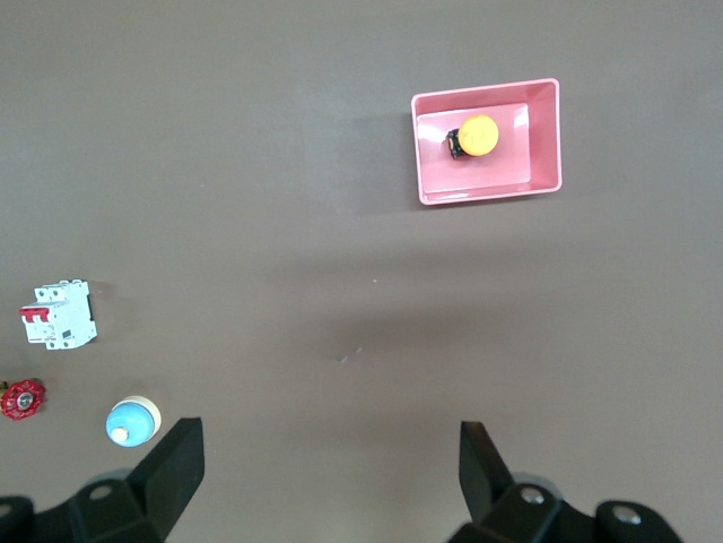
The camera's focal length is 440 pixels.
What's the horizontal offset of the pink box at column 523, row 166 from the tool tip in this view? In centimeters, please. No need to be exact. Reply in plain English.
Lining my fingers up with the pink box at column 523, row 166 takes a sideways move of 20 cm right.
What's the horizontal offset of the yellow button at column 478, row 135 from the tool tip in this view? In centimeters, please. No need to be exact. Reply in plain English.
Lining my fingers up with the yellow button at column 478, row 135 takes a sideways move of 12 cm right.
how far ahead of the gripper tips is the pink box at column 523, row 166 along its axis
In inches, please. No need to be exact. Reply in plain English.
Moving straight along its axis, the tool tip reaches the level of the pink box at column 523, row 166 after 14 in.
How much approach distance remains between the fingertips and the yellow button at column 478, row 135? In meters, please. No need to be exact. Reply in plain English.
The axial distance from the jaws to the yellow button at column 478, row 135 is 0.28 m.
